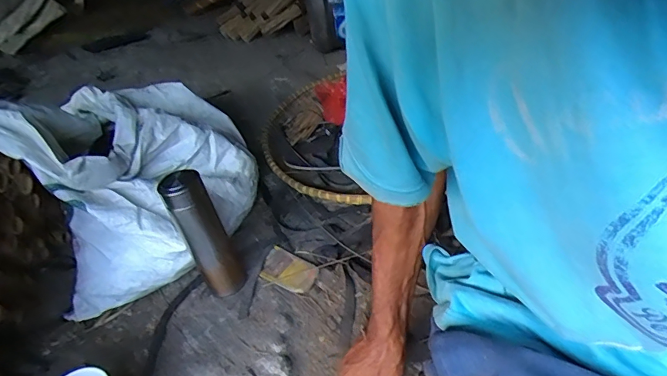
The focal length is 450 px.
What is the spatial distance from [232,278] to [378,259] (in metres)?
0.319

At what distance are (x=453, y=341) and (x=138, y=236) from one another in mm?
533

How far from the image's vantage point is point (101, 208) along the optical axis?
67.0cm

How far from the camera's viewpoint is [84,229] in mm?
730

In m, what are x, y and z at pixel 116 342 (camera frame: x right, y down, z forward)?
(-0.325, 0.232, 0.676)

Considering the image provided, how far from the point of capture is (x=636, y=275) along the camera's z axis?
0.743 feet

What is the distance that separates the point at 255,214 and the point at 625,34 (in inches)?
29.54

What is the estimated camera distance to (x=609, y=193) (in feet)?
0.675

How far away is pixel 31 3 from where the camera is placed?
148.9cm

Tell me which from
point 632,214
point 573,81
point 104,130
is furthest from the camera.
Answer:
point 104,130

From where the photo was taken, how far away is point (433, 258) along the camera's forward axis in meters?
0.422

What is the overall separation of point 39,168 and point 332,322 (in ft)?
1.543

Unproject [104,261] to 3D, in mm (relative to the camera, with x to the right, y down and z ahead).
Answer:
(-358, 115, 706)

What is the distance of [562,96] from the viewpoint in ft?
0.633

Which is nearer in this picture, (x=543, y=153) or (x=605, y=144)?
(x=605, y=144)

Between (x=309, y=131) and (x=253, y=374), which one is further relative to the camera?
(x=309, y=131)

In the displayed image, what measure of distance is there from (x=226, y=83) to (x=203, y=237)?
2.398ft

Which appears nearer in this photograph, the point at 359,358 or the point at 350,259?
the point at 359,358

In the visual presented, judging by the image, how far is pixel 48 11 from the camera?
153.2 cm

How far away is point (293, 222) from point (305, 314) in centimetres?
19.7

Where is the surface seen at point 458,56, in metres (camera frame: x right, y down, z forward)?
(0.059, -0.062, 0.213)

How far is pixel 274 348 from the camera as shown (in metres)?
0.659

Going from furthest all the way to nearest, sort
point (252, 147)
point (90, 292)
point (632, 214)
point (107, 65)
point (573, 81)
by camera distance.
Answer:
1. point (107, 65)
2. point (252, 147)
3. point (90, 292)
4. point (632, 214)
5. point (573, 81)
